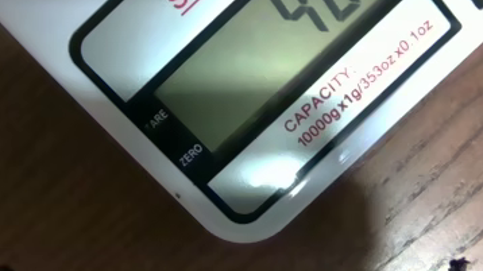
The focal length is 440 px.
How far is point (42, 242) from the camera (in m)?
0.12
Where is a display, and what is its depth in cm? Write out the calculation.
Location: (232, 78)
Edges: (242, 9), (302, 73)
Span in the image = sqrt((302 - 242)^2 + (73 - 9)^2) = 88 px
Actual span ≈ 1.9 cm
Distance = focal length * actual span / span in the image = 440 * 1.9 / 88 = 9.5 cm
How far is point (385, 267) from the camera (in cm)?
11.9
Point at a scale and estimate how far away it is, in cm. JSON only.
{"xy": [248, 27], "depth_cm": 9.4}
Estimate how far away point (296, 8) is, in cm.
9.4
